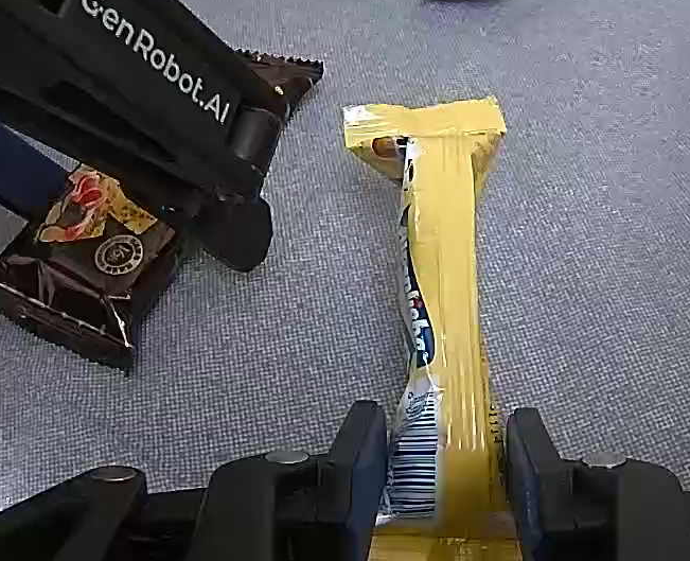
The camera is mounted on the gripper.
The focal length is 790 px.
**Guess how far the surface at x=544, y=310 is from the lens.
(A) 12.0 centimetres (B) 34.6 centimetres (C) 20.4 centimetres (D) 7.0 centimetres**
(C) 20.4 centimetres

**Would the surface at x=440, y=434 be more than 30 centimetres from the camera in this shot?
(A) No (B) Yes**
(A) No

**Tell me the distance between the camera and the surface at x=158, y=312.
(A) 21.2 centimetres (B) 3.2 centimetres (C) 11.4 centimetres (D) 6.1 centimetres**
(A) 21.2 centimetres

